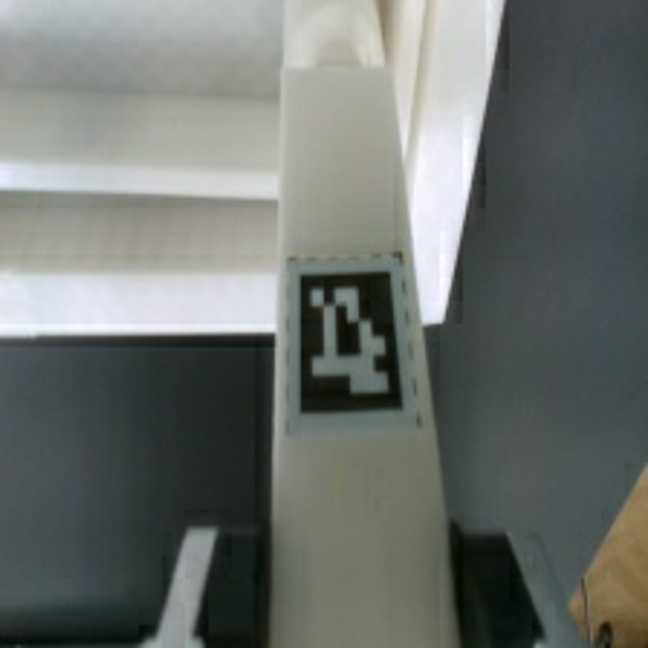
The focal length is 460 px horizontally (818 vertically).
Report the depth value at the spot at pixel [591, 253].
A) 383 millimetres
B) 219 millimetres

B) 219 millimetres

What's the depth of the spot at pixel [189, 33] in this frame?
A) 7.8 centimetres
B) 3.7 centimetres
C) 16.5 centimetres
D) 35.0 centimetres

C) 16.5 centimetres

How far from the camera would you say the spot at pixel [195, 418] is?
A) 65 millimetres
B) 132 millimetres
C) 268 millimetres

C) 268 millimetres

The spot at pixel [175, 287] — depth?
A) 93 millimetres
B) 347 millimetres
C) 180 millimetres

C) 180 millimetres

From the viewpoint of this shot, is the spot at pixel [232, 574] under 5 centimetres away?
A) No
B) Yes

A) No

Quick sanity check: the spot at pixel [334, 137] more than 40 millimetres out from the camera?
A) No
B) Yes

B) Yes

